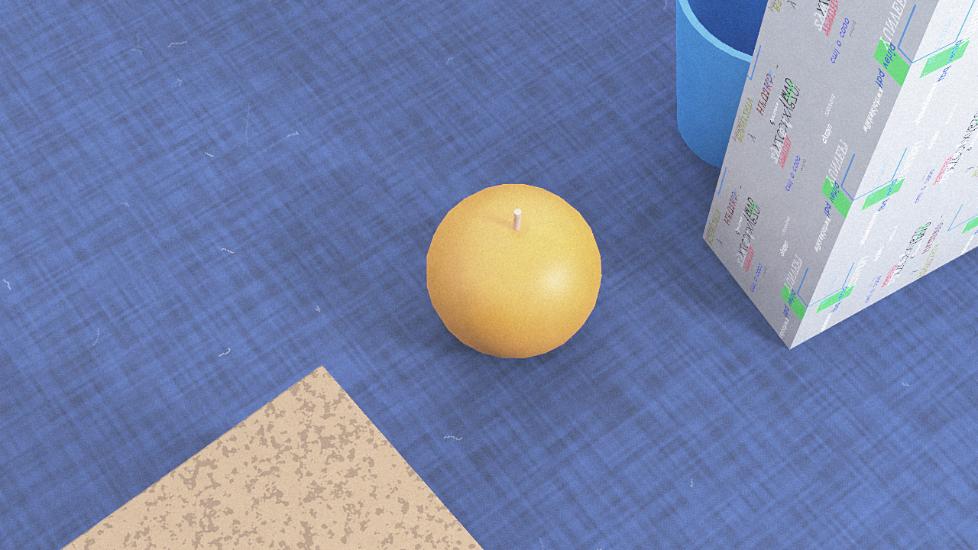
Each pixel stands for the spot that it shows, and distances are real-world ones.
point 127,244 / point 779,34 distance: 26.2 centimetres
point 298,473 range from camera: 42.6 centimetres
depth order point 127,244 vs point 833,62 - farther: point 127,244
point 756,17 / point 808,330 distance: 13.2 centimetres
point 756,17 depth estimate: 58.3 centimetres
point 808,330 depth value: 53.8 centimetres
